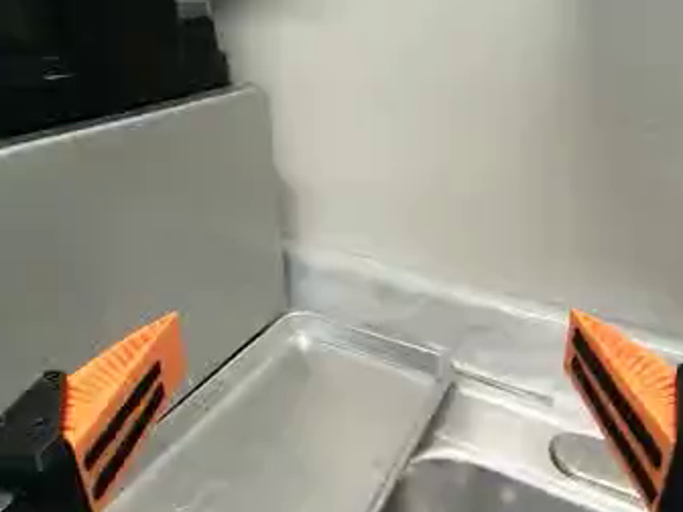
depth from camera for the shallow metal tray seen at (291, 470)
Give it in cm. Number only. 49.0
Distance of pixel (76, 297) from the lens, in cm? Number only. 39.6
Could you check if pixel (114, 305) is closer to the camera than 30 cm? no
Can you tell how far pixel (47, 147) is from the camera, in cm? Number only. 34.6
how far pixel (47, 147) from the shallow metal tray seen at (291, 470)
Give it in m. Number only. 0.353
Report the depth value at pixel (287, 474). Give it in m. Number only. 0.486
